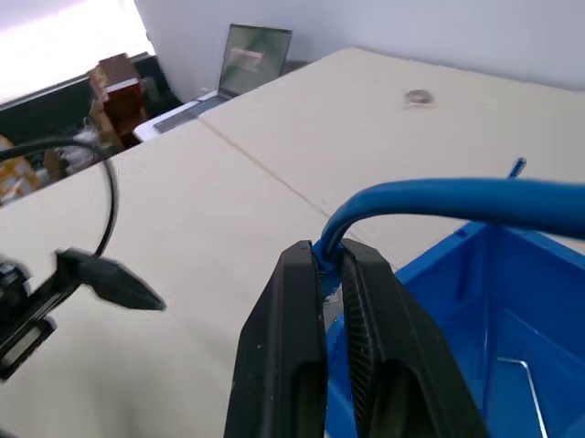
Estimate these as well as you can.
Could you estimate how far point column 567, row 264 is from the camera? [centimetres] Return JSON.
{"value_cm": 22.5}
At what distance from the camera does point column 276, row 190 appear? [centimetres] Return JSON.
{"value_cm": 49.8}
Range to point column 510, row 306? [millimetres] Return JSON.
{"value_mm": 270}
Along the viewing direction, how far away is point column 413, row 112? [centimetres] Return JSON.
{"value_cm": 57.9}
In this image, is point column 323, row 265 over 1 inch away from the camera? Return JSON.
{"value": true}
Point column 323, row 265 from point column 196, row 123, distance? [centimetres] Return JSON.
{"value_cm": 69.3}
